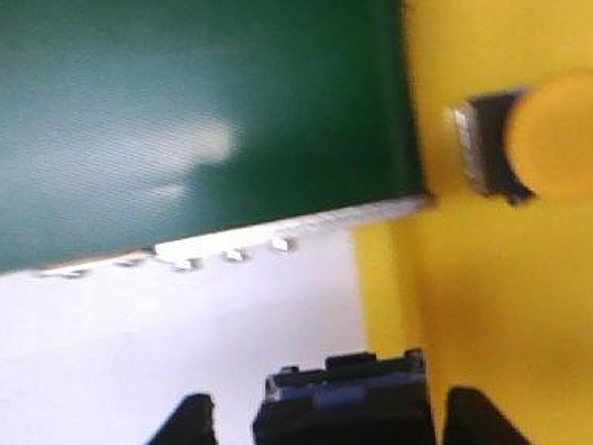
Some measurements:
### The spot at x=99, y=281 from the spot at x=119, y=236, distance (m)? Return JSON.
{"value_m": 0.076}

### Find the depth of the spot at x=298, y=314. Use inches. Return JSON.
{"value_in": 11.5}

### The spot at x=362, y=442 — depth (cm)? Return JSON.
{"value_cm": 10.3}

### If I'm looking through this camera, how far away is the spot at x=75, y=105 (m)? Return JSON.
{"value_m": 0.217}

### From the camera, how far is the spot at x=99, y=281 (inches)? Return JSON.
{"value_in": 11.4}

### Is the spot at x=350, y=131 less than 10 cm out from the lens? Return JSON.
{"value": false}

